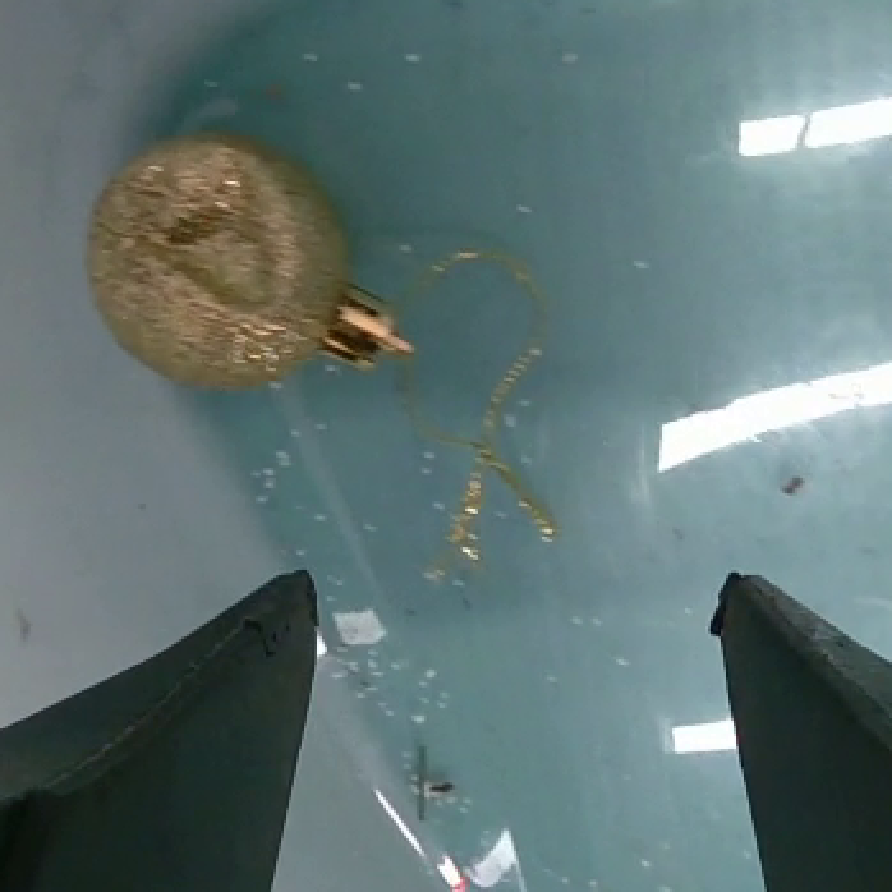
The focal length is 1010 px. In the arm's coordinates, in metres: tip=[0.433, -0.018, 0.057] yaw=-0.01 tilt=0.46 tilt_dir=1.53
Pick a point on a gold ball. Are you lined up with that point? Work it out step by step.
Gold ball: at (218, 244)
Where the gripper would land: (515, 477)
Gap right in the picture ≈ -0.041 m
Gap up in the picture ≈ 0.049 m
Picture right, in the arm's axes = (cos(yaw), sin(yaw)) = (cos(-0.01), sin(-0.01)) = (1.000, -0.010)
Picture up, in the arm's axes = (-sin(yaw), cos(yaw)) = (0.010, 1.000)
Move = gap right × picture right + gap up × picture up = -0.041 × (1.000, -0.010) + 0.049 × (0.010, 1.000) = (-0.041, 0.049) m
Target = tip + move = (0.433, -0.018) + (-0.041, 0.049) = (0.392, 0.031) m
Length of the move = √((-0.041)² + 0.049²) = 0.064 m
Lined up (within 0.02 m)? 0.064 ≥ 0.02, so no
